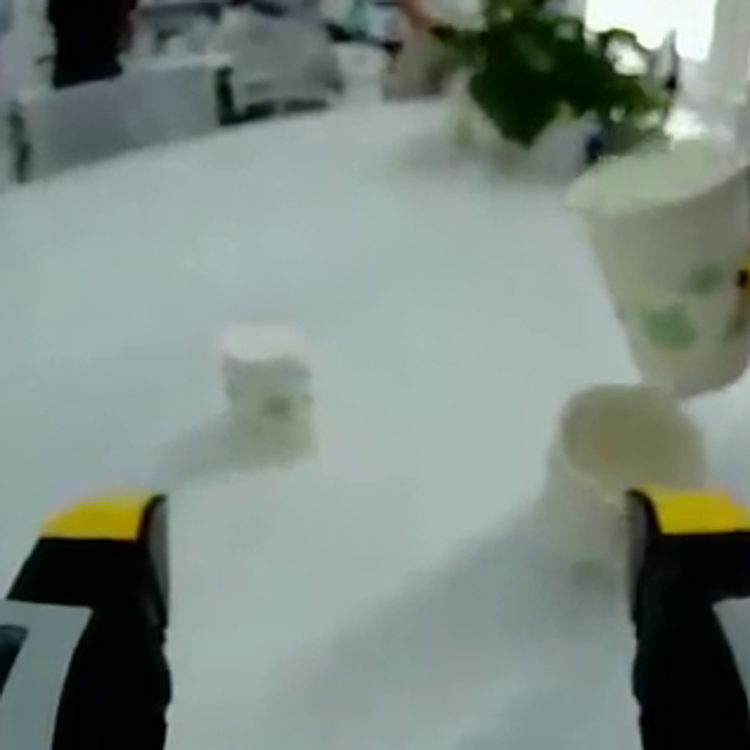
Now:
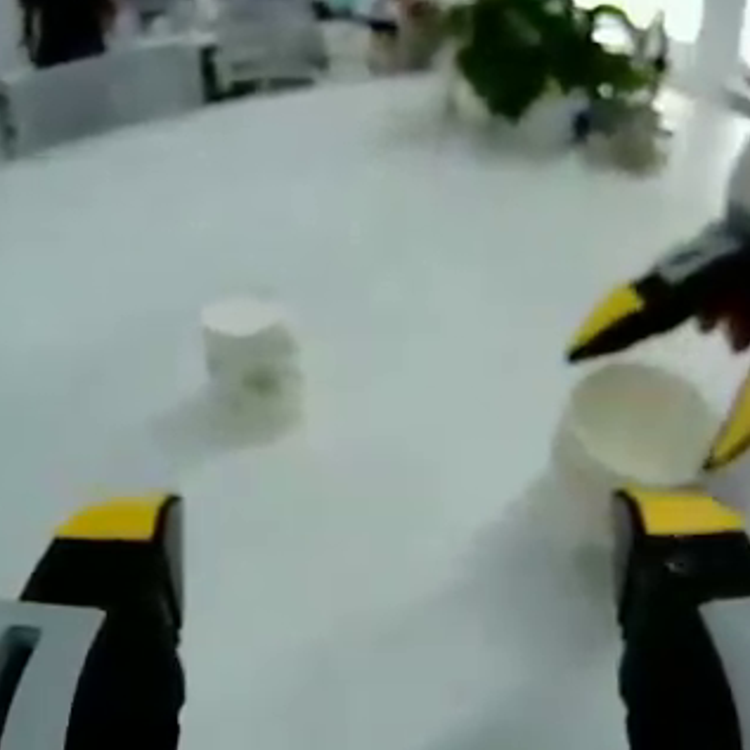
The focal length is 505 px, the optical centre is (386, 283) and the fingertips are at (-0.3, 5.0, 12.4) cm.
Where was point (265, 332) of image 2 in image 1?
[279, 359]
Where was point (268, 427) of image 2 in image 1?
[284, 451]
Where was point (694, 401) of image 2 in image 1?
[690, 419]
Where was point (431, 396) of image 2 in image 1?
[439, 421]
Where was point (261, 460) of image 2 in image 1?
[274, 482]
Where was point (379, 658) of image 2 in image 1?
[384, 671]
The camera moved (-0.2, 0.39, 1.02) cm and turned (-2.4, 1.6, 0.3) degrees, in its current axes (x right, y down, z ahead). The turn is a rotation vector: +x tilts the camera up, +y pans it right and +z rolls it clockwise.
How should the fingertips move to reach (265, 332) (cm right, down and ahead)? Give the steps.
Same point in image 1: (279, 359)
Lens distortion: small
With the camera's turn undone = (279, 359) rotated by (2.4, -1.6, -0.3) degrees = (265, 338)
Parallax in y = 338 − 332 = 6 px, too small to triangulate
Estimated depth ≈ 27.9 cm
Right of the camera ≈ -6.9 cm
Down from the camera ≈ 2.8 cm
From the fingertips = (right, down, depth) − fingertips = (-6.9, 2.8, 27.9) − (-0.3, 5.0, 12.4) = (-6.6, -2.2, 15.5) cm
Between the fingers? no
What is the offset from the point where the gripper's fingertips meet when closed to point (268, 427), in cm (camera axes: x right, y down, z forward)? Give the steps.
Same point in image 1: (284, 451)
Lens distortion: small
With the camera's turn undone = (284, 451) rotated by (2.4, -1.6, -0.3) degrees = (271, 429)
Parallax in x = 271 − 268 = 3 px, too small to triangulate
Estimated depth ≈ 31.1 cm
Right of the camera ≈ -7.6 cm
Down from the camera ≈ 9.3 cm
From the fingertips = (right, down, depth) − fingertips = (-7.6, 9.3, 31.1) − (-0.3, 5.0, 12.4) = (-7.3, 4.3, 18.7) cm
Between the fingers? no
